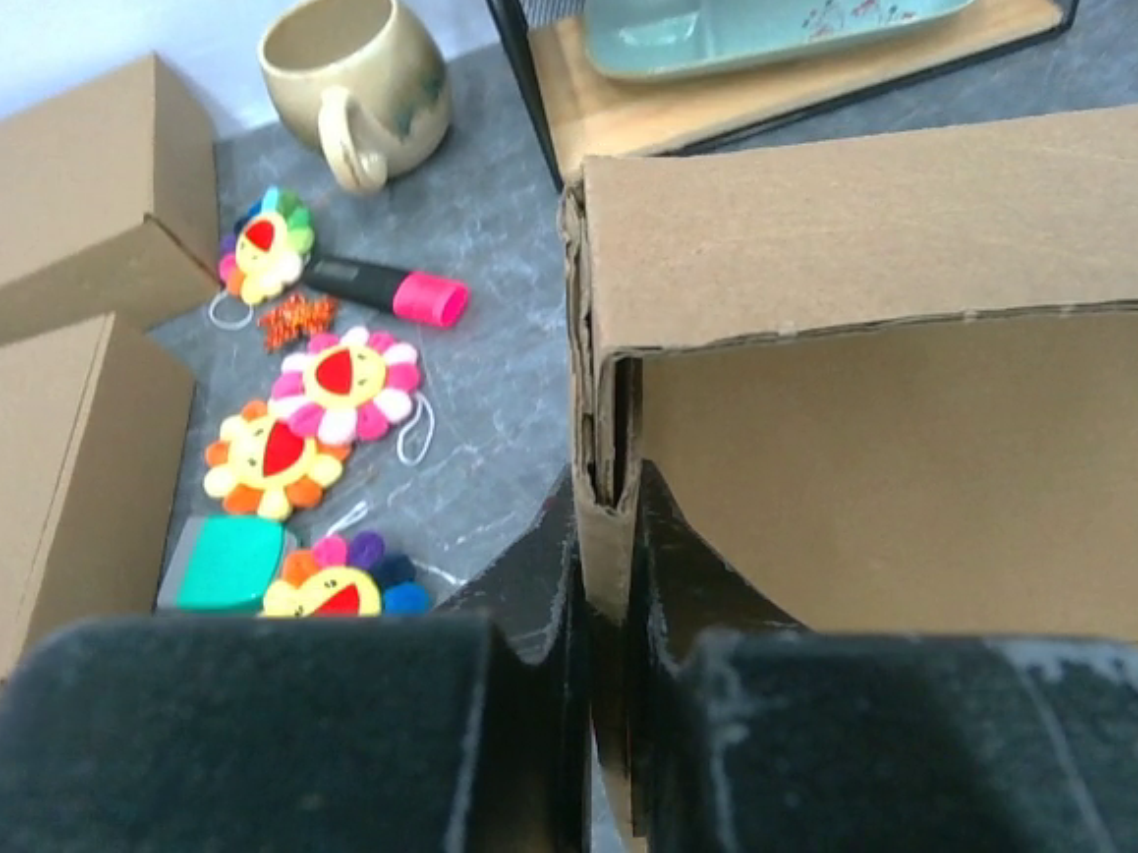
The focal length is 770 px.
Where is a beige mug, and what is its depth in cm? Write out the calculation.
Pixel: (352, 67)
Edge pixels: (308, 0), (410, 168)
Size in the image = sqrt((410 - 308)^2 + (168 - 0)^2) = 197 px
True size: about 11.3 cm
Depth = focal length * true size / size in the image = 770 * 11.3 / 197 = 44.2 cm
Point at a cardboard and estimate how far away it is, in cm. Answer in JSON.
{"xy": [99, 195], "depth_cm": 43.9}
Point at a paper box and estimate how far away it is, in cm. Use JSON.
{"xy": [924, 370], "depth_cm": 16.5}
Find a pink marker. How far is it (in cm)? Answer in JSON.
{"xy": [419, 297], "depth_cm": 40.1}
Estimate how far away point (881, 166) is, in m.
0.106
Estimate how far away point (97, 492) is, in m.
0.336
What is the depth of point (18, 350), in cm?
37.7
